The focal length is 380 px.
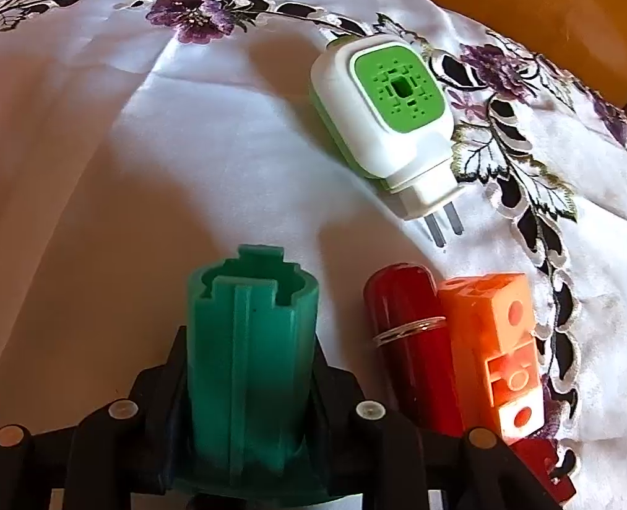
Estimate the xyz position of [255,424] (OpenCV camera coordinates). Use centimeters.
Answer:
(-1.2, 4.0, 8.2)

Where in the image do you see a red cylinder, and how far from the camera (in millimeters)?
[414, 344], 116 millimeters

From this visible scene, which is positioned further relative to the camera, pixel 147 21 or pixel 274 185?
pixel 147 21

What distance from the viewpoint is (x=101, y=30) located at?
0.562 ft

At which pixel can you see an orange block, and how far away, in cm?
[502, 351], 10.9 cm

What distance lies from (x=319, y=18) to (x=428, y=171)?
142 mm

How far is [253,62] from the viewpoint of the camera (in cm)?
18.1

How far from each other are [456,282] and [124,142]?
0.481 feet

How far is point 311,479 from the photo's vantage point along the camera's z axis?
8.6 centimetres

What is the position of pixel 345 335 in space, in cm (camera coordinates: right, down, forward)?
(1.2, 2.8, 13.3)

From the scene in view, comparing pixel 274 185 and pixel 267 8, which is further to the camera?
pixel 267 8

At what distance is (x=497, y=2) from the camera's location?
0.936ft

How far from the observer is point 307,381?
0.090 meters

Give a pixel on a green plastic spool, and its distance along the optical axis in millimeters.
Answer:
(252, 363), 80 millimeters

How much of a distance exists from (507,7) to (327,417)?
39.9cm

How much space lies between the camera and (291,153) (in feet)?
0.527

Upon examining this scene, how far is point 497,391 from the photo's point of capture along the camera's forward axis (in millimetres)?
112

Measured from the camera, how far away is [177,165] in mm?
145

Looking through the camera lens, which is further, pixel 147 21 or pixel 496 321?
pixel 147 21

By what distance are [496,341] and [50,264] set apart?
156 millimetres
